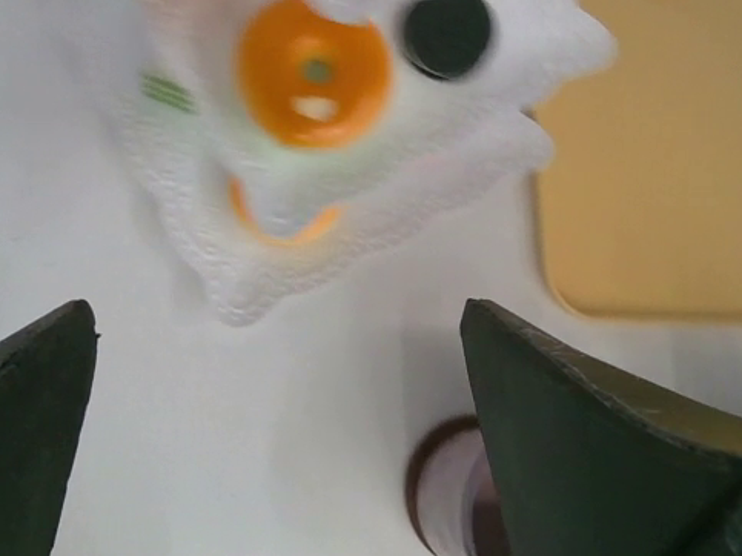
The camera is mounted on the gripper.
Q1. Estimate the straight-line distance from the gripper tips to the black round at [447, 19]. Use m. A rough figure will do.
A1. 0.21 m, roughly.

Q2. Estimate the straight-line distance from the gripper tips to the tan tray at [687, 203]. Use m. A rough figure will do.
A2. 0.42 m, roughly.

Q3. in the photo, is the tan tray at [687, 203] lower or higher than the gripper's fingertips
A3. The tan tray at [687, 203] is higher in the photo.

